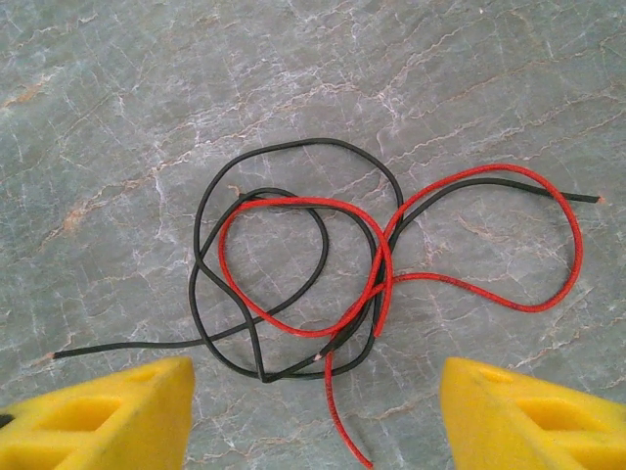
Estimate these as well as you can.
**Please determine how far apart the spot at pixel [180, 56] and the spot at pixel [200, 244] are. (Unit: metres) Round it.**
About 0.12 metres, straight-line.

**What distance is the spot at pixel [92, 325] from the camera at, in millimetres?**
229 millimetres from the camera.

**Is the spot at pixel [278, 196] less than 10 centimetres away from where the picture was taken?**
no

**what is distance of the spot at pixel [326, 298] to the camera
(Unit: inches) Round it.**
8 inches or so.

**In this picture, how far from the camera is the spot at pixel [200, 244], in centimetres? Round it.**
Estimated at 23 centimetres.

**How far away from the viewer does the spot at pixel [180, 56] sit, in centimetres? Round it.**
Approximately 25 centimetres.

